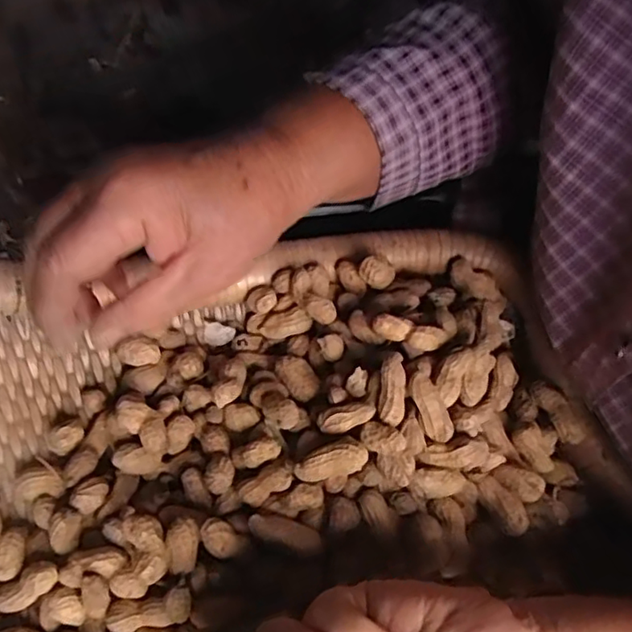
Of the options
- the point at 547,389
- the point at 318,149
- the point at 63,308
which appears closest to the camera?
the point at 63,308

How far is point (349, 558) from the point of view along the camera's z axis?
29.4 cm

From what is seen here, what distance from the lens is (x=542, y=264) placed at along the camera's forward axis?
1.067 feet

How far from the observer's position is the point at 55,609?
28.0 centimetres

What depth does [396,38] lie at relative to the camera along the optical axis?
33.4 centimetres

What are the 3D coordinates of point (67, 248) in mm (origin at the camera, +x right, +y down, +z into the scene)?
(-100, -27, 250)

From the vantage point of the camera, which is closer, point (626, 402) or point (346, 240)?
point (626, 402)

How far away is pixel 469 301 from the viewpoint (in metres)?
0.40

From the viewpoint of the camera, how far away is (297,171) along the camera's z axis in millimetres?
286

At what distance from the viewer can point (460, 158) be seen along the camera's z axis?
14.11 inches

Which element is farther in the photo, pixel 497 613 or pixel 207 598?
pixel 207 598

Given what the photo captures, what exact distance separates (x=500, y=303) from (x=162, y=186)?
0.24 metres

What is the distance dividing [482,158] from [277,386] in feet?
0.59

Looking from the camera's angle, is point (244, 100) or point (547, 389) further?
point (244, 100)

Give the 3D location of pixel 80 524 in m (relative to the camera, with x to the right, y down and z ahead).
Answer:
(-0.114, 0.101, 0.300)

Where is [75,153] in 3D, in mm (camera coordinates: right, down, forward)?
(-268, -181, 693)

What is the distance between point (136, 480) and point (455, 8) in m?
0.30

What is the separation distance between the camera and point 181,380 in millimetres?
345

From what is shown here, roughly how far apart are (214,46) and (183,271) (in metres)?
0.84

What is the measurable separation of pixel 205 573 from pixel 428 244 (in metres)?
0.23

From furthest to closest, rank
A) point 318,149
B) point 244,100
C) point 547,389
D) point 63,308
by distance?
point 244,100 > point 547,389 > point 318,149 > point 63,308

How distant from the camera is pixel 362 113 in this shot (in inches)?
11.85

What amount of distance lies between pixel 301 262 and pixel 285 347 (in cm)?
5.4
